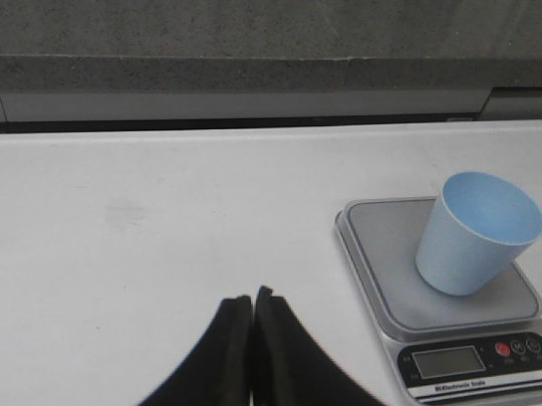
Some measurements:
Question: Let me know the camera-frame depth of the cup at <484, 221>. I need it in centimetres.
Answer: 40.7cm

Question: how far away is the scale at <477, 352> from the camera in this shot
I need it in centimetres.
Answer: 39.3cm

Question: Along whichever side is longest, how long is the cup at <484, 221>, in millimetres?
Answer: 100mm

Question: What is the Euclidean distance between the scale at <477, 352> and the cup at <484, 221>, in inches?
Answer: 4.2in

